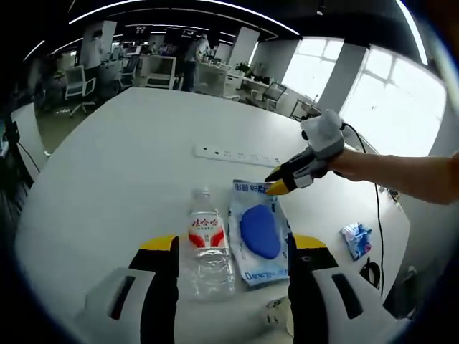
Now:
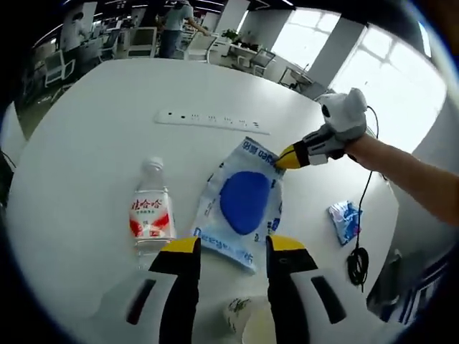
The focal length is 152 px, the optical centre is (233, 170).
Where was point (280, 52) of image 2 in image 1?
[291, 85]
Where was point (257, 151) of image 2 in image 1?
moved
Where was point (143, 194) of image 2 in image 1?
[200, 215]
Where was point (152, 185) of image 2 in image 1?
[204, 208]
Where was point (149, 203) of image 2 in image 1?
[208, 222]
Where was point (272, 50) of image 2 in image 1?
[282, 83]
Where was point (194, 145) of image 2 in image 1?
[230, 178]
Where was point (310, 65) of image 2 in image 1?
[320, 96]
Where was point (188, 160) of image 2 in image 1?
[227, 191]
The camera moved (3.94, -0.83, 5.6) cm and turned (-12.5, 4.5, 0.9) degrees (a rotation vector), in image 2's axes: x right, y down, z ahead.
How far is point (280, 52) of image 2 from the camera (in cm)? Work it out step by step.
In image 1: (291, 85)
Lens distortion: too large to triangulate
Estimated depth ≈ 288.0 cm
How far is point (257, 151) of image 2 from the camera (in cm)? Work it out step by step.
In image 1: it moved, so can't triangulate
Estimated depth ≈ 27.8 cm
